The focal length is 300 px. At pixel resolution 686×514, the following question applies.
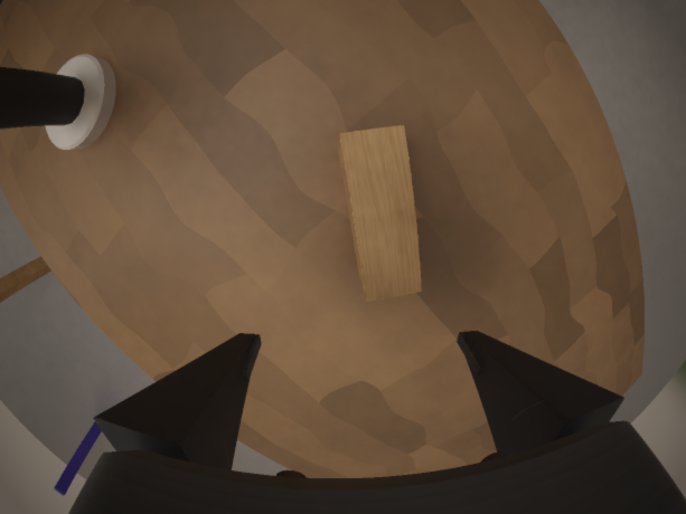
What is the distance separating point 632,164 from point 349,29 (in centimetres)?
179.6

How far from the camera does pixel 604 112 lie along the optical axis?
903 mm

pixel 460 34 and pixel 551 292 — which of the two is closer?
pixel 460 34

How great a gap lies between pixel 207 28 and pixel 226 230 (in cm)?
17.1

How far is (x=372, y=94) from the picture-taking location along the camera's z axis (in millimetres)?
196

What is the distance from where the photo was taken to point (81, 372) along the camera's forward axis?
1245 millimetres

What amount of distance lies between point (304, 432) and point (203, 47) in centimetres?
40.6

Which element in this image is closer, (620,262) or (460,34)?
(460,34)

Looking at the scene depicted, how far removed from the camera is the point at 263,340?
26.1 cm

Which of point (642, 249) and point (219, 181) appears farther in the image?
point (642, 249)

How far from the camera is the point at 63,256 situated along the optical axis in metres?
0.219

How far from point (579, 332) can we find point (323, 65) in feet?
1.357

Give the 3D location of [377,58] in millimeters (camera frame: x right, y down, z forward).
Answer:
(26, -149, 186)

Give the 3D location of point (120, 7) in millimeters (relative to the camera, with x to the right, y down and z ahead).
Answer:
(-204, -231, 144)

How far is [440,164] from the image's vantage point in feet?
0.708

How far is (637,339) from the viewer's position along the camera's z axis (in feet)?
1.041

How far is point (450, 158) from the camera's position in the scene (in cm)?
21.4

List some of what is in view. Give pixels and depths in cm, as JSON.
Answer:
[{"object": "block", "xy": [382, 210], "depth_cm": 17.1}]
